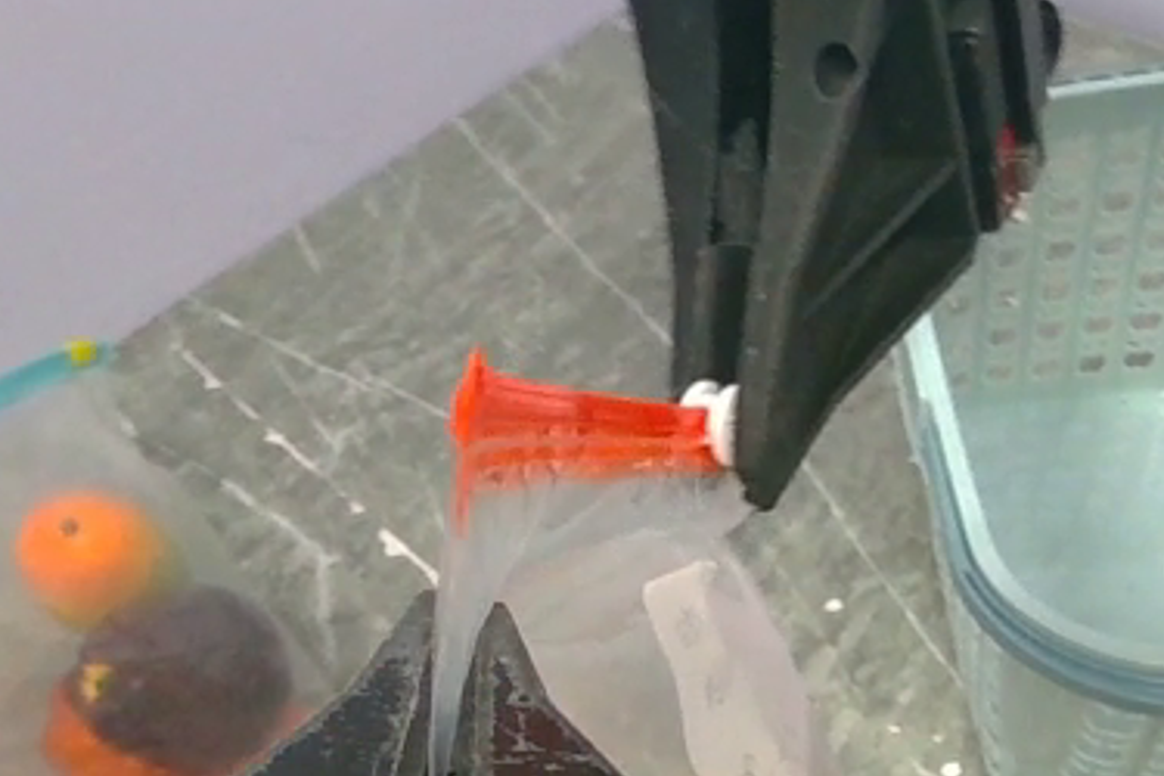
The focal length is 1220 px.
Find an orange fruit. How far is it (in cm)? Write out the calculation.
Location: (94, 550)
Edge pixels: (31, 585), (149, 515)
Apparent size = √((149 - 31)² + (585 - 515)²) = 137 px
Physical size ≈ 5.5 cm
Depth = focal length · physical size / apparent size = 1220 · 5.5 / 137 = 49.0 cm
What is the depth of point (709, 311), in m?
0.233
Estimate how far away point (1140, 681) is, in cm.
33.4
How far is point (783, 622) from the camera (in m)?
0.567
